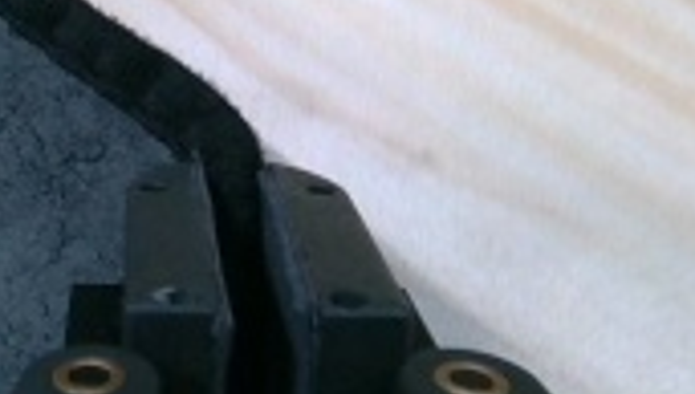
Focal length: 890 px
Between the spot at (510, 115) and the spot at (396, 379), the more distant from the lens is the spot at (510, 115).
The estimated depth of the spot at (42, 2) from the camera is 6 inches.
Seen from the camera, the spot at (440, 261) lies at a depth of 5 inches.
The estimated depth of the spot at (290, 67) from the camera is 6 inches.
The depth at the spot at (668, 282) is 5 inches.
